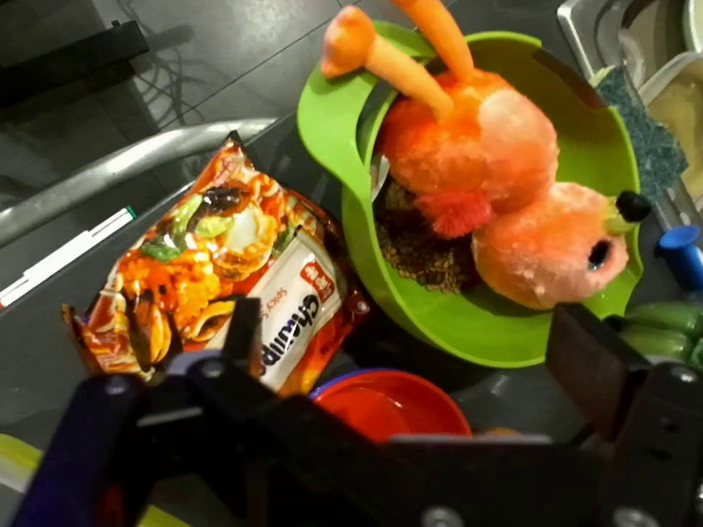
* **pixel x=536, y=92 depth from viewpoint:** 34 centimeters
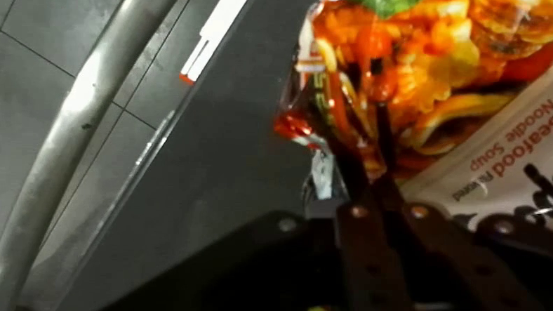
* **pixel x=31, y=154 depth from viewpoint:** 112 centimeters
